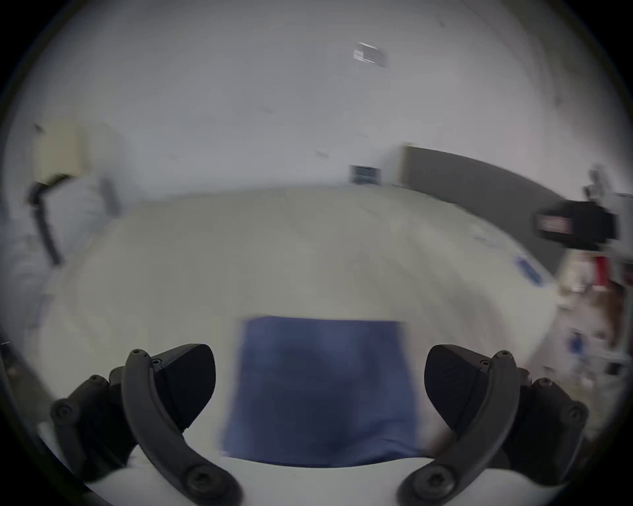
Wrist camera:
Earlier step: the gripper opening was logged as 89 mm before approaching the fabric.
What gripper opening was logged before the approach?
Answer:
89 mm.
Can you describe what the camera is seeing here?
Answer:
A piece of cloth lies flat on a pale table or similar surface, with the black jaws of a gripper at the bottom left and right. A pale wall and a curved grey panel are behind it, and some blurry clutter is visible off to the right.
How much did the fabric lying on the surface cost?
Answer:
Can't tell from the photo.
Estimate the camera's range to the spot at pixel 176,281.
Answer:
0.344 meters.
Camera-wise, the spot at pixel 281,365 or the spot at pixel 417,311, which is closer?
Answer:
The spot at pixel 281,365.
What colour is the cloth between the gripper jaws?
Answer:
The cloth is blue.
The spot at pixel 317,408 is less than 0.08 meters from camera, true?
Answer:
No.
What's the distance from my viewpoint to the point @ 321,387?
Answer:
0.205 meters.
